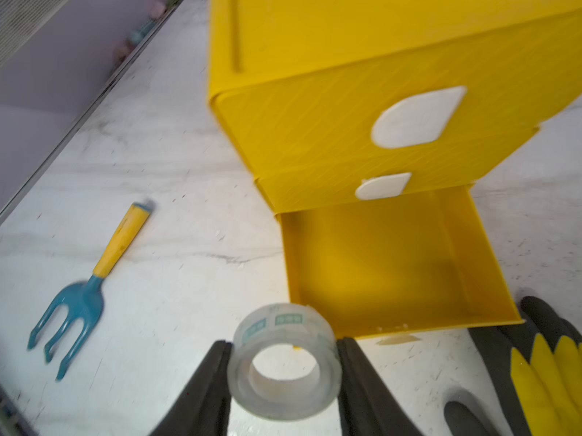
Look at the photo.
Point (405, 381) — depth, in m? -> Its depth is about 0.251 m.
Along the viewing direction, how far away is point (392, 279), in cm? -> 27.9 cm, roughly.
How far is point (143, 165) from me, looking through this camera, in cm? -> The depth is 37.9 cm.
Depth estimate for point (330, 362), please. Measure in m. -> About 0.082 m.
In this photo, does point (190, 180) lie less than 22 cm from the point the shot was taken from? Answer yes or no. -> No
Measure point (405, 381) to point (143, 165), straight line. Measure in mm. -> Looks like 436 mm.
